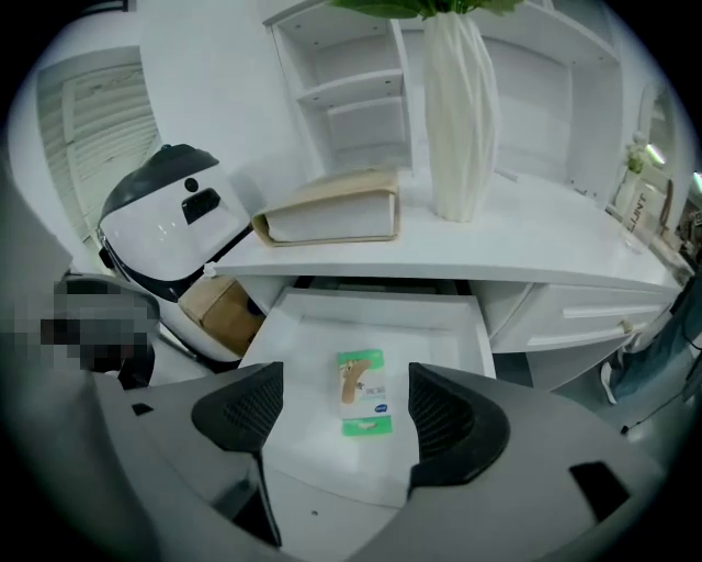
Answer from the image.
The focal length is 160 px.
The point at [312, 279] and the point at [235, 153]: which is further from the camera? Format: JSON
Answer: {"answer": "point at [235, 153]"}
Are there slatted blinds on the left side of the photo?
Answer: Yes, there are slatted blinds on the left side.
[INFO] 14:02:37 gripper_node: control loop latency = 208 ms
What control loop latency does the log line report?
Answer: 208 ms
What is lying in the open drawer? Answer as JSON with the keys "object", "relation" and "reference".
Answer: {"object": "green and white packet", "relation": "in", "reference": "open drawer"}
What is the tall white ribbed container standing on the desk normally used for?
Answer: It is normally used for holding flowers or greenery.
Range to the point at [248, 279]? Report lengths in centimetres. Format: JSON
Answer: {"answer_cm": 25.1}
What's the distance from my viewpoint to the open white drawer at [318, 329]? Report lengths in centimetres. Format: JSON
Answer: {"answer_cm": 32.9}
